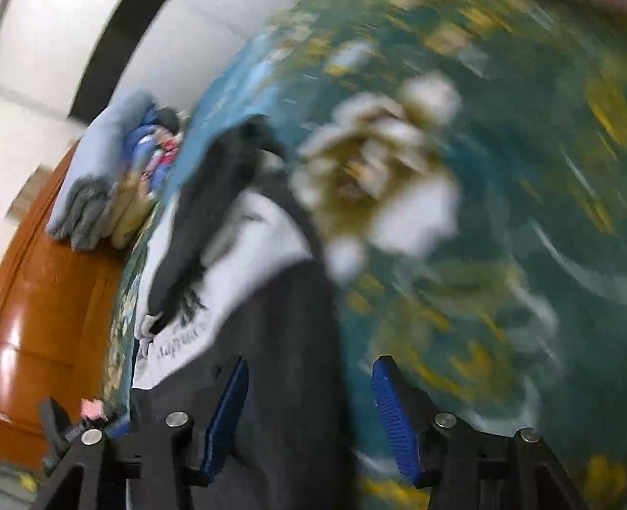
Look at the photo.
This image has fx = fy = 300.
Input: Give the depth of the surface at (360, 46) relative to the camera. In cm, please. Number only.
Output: 26.1
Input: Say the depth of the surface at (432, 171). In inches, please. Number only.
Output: 5.5
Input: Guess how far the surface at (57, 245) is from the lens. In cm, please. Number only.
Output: 98.2
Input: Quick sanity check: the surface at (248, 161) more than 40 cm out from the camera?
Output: nope
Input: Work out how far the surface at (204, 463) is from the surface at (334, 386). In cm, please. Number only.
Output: 8.5
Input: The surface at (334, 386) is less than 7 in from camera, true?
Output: yep
